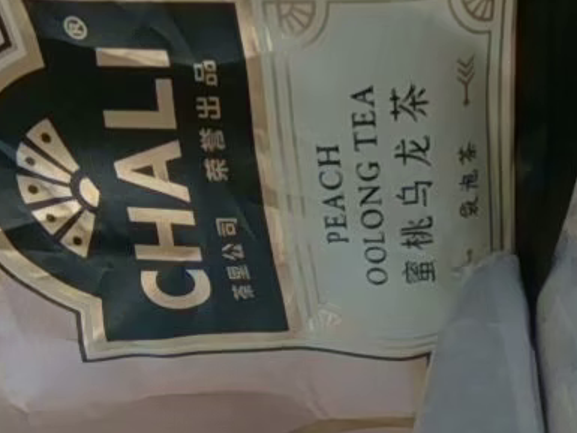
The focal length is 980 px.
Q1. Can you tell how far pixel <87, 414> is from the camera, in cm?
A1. 13.4

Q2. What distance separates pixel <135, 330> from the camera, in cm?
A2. 12.7

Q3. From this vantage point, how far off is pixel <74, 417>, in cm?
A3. 13.5

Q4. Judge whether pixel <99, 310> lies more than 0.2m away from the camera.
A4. no

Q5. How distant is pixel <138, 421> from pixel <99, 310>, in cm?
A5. 1.7

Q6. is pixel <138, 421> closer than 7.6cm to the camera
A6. no

